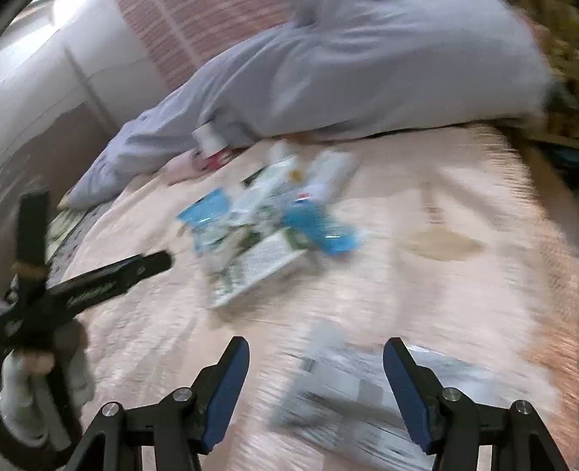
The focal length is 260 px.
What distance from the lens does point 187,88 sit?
0.51 metres

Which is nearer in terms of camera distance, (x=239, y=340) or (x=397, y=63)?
(x=239, y=340)

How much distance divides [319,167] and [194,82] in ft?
1.29

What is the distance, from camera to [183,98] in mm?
512

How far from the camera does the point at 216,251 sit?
26.3cm

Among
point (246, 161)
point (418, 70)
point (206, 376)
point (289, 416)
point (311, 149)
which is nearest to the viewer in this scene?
point (206, 376)

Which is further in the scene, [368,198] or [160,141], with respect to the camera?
[160,141]

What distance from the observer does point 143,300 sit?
1.125ft

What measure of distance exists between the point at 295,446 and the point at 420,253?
0.574 feet

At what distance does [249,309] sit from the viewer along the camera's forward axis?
0.24 m

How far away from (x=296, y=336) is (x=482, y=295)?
14.7cm

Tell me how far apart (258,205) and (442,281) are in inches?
7.81

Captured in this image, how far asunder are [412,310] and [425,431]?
0.406 feet

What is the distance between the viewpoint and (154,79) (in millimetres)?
1400

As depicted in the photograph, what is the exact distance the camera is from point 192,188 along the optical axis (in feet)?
1.60

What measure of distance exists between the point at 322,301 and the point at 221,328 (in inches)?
4.21

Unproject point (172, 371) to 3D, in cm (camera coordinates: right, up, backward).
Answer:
(-12.6, -13.5, -22.7)

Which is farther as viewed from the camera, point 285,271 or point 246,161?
point 246,161

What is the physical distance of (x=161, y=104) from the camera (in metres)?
0.64

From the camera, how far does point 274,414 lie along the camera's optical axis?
0.500 ft

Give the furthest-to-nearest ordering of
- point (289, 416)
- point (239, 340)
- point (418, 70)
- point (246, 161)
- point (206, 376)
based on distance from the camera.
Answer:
point (246, 161)
point (418, 70)
point (289, 416)
point (239, 340)
point (206, 376)

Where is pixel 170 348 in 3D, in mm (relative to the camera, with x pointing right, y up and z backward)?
(-136, -120, -252)

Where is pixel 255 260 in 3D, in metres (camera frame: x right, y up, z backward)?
(-0.033, -0.024, -0.251)
